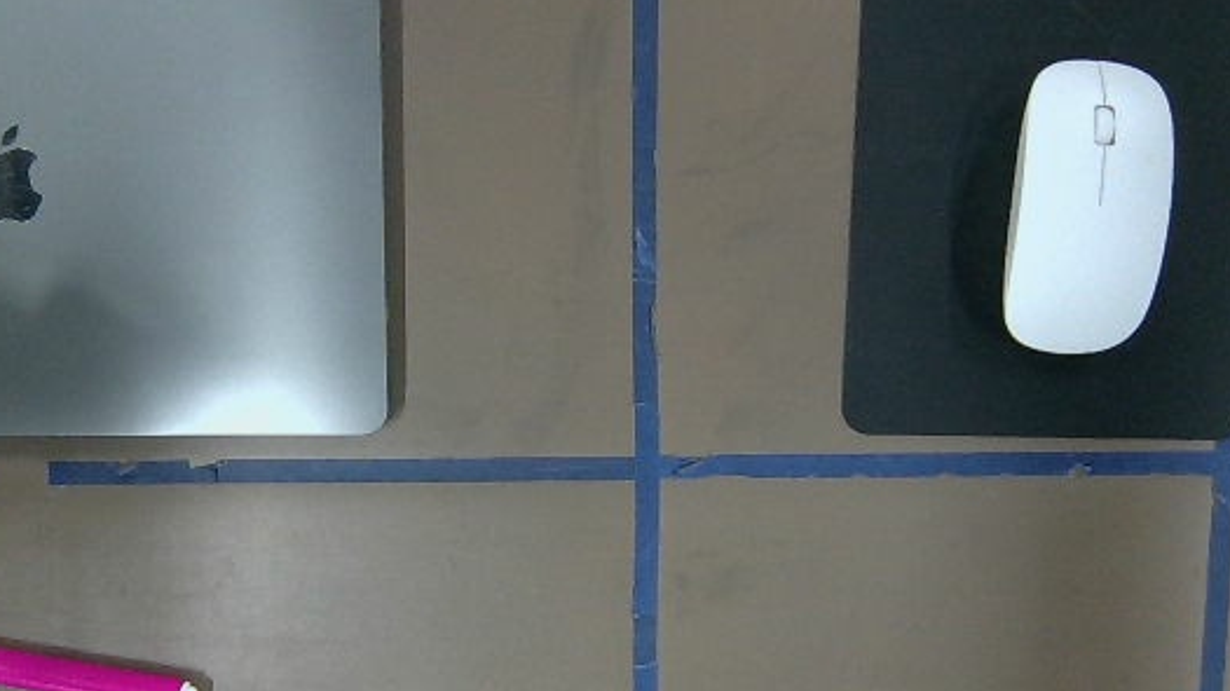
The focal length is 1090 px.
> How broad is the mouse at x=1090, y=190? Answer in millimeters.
Approximately 58mm
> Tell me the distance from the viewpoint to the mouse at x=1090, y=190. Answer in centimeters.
Approximately 40.7cm
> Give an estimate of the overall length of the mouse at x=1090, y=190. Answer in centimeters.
Approximately 11.1cm
